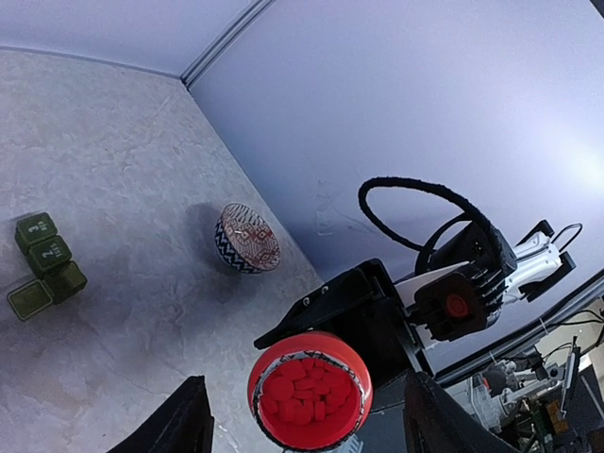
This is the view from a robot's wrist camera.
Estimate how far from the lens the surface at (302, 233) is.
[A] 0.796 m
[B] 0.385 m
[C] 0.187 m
A
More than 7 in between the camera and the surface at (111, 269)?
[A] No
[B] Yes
B
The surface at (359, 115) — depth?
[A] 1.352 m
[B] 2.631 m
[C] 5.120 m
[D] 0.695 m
D
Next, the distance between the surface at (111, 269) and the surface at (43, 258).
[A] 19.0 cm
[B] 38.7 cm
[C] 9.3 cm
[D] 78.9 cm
C
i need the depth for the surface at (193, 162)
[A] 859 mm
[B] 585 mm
B
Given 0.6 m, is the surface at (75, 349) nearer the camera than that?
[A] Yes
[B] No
A
